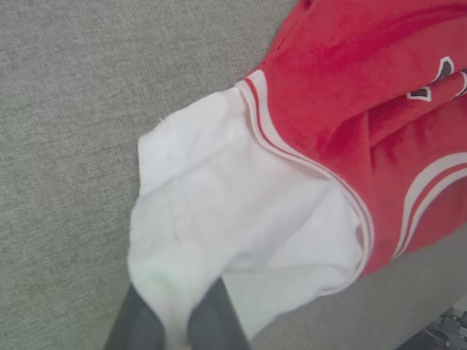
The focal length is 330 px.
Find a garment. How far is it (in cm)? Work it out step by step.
Position in the image: (391, 131)
Edges: (300, 0), (411, 249)
Size in the image = √((411 − 300)² + (249 − 0)²) = 273 px
Physical size ≈ 15.7 cm
Depth = focal length × physical size ÷ size in the image = 330 × 15.7 ÷ 273 = 19.0 cm
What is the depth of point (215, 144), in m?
0.15
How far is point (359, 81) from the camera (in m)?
0.17
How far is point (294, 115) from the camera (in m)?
0.17
